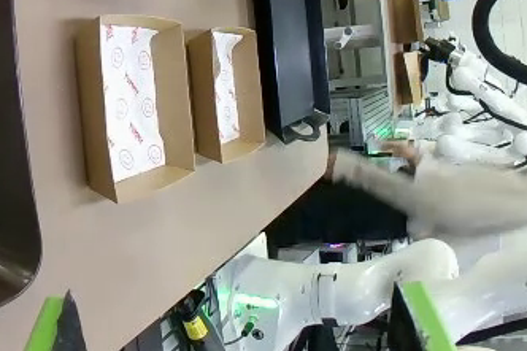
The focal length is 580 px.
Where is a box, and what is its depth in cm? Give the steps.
Pixel: (167, 43)
Edges: (126, 14), (143, 195)
Size in the image = sqrt((143 - 126)^2 + (195 - 14)^2) = 182 px
Actual size ≈ 15.7 cm
Distance = focal length * actual size / size in the image = 580 * 15.7 / 182 = 50.0 cm
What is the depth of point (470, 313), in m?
0.844
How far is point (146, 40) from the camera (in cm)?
52.8
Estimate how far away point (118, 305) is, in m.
0.467
